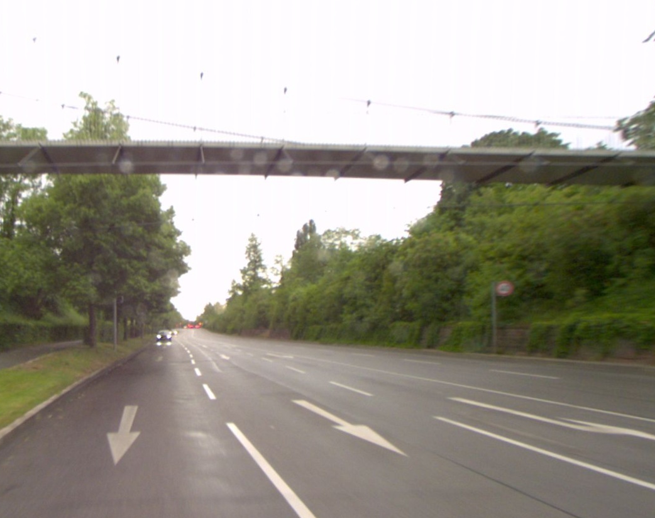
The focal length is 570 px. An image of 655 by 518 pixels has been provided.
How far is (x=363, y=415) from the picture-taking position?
35.6 feet

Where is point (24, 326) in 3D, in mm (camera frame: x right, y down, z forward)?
(-15450, 3245, 26289)

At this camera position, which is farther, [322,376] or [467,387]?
[322,376]

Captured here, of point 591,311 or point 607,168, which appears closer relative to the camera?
point 607,168

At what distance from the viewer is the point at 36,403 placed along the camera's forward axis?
1047 centimetres

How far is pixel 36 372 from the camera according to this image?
15.0 meters

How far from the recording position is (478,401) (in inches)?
525

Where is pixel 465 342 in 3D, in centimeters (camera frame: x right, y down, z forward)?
(571, 395, 2938)

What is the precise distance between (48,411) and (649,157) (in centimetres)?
1920

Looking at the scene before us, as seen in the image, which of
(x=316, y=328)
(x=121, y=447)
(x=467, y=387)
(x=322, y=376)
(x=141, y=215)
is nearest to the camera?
(x=121, y=447)

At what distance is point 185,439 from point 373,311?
32055 mm

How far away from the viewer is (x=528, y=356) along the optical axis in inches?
1002

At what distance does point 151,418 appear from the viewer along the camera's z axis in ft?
32.9

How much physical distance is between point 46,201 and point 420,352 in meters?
20.3

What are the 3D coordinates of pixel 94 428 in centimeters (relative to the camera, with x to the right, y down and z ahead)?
(-389, 282, 877)

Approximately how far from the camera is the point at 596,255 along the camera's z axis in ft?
82.2

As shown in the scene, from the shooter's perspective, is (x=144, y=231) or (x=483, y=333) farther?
(x=483, y=333)

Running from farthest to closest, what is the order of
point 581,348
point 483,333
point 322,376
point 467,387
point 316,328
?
point 316,328 → point 483,333 → point 581,348 → point 322,376 → point 467,387

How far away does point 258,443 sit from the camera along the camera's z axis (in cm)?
823

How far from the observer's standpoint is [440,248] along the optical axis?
106ft

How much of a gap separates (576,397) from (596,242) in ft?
42.9

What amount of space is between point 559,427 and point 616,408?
2994mm

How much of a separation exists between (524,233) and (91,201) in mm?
20456
